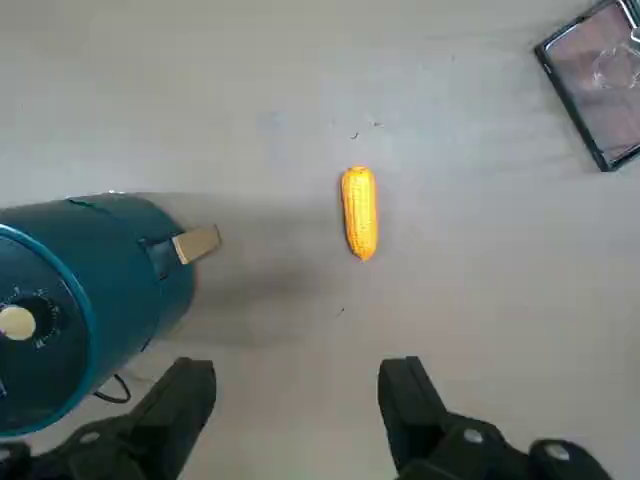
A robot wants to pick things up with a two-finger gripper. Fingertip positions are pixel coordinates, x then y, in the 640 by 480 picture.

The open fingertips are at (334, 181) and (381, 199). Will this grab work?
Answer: Yes

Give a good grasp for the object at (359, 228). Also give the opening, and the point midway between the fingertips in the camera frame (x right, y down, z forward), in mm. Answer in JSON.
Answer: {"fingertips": [[338, 216], [381, 212]], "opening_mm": 64, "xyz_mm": [54, -44, 571]}

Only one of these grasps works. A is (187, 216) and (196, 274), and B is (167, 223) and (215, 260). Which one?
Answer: A

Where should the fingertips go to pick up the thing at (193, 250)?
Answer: [[182, 227], [198, 263]]

